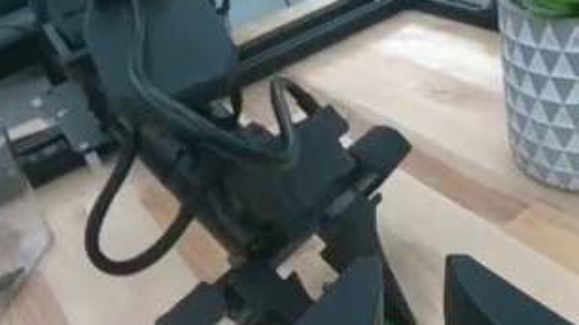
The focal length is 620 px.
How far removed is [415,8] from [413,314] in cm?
51.3

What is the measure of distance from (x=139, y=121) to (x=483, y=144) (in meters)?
0.30

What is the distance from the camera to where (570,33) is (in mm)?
344

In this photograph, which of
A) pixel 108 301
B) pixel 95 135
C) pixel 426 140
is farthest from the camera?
pixel 95 135

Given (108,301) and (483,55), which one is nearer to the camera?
(108,301)

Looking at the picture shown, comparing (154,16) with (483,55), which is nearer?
(154,16)

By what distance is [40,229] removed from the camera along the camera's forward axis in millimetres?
528

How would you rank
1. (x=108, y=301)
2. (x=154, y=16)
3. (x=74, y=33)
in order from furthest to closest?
1. (x=108, y=301)
2. (x=74, y=33)
3. (x=154, y=16)

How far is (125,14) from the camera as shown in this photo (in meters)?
0.28

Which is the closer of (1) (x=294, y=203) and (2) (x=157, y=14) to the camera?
(2) (x=157, y=14)

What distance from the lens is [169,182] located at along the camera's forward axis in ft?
1.14

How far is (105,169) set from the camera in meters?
0.63

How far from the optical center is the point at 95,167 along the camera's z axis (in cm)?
62.7

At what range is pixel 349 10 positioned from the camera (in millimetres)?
793

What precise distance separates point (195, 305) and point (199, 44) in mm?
124

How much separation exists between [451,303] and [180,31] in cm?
22.0

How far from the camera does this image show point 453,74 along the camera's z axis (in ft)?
1.97

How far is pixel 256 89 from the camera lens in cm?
69.0

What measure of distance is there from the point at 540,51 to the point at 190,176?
222 millimetres

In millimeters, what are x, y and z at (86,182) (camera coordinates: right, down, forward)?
(-194, 19, 616)

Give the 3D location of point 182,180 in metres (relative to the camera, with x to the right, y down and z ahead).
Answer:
(-0.056, 0.010, 0.339)

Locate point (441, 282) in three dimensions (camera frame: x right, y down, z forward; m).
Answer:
(0.096, 0.075, 0.376)

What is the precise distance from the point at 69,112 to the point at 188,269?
0.32 metres
